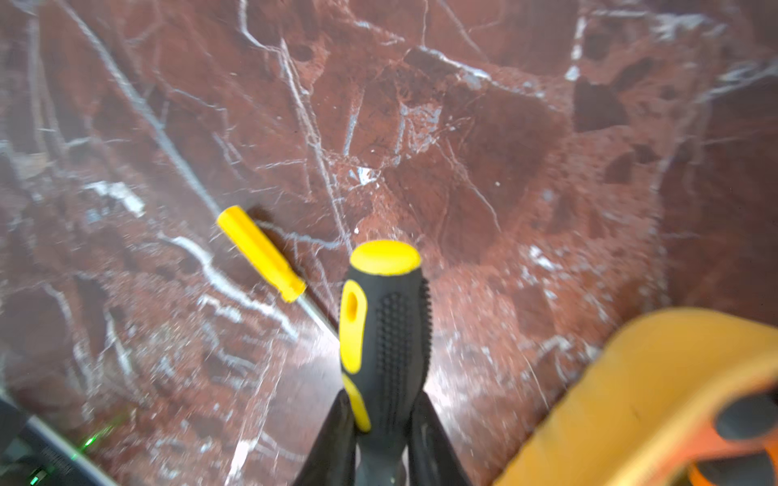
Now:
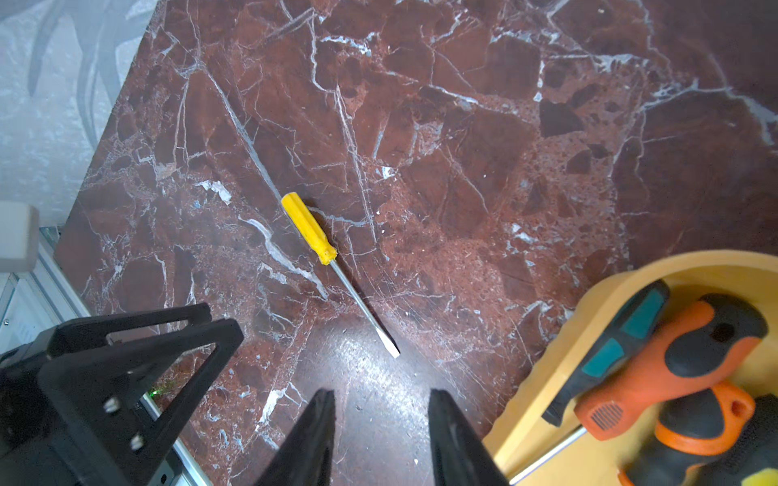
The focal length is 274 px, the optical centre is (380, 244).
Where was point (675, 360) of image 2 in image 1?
[725, 423]
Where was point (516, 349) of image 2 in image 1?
[530, 390]
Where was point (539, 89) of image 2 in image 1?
[574, 61]
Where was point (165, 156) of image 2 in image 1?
[26, 142]
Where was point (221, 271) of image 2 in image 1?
[147, 305]
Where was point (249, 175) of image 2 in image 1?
[165, 175]
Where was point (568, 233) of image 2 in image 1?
[598, 259]
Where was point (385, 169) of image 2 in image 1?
[363, 171]
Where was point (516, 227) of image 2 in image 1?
[534, 251]
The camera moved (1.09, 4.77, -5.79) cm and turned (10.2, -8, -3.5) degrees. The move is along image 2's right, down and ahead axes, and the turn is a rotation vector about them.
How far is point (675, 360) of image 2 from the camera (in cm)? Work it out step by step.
In image 1: (725, 423)
Lens distortion: small, but non-square pixels can throw off triangulation
Depth ≈ 14.3 cm
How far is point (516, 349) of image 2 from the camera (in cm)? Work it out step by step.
In image 1: (530, 390)
Lens distortion: small, but non-square pixels can throw off triangulation
Depth ≈ 19.5 cm
